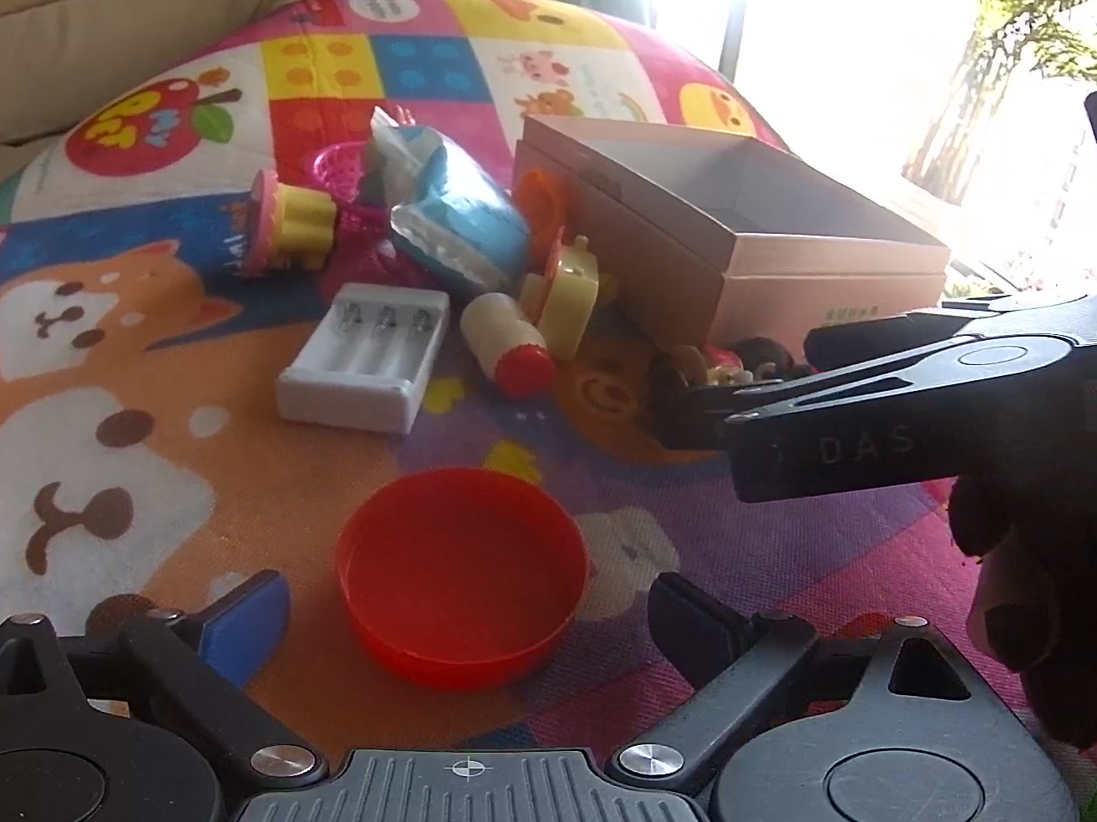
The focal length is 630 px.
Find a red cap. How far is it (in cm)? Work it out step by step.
Pixel: (524, 372)
Opposite edges: (497, 385), (551, 358)
Apparent span = √((551 − 497)² + (385 − 358)²) = 60 px
Real span ≈ 2.2 cm
Depth = focal length × real span ÷ apparent span = 630 × 2.2 ÷ 60 = 23.1 cm
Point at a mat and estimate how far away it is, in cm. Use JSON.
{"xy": [47, 378], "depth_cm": 22.7}
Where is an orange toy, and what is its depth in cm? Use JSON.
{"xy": [544, 203], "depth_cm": 31.2}
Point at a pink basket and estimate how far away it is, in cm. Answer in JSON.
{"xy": [339, 169], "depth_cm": 34.9}
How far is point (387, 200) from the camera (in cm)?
30.7
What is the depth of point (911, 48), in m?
1.450
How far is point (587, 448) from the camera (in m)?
0.219
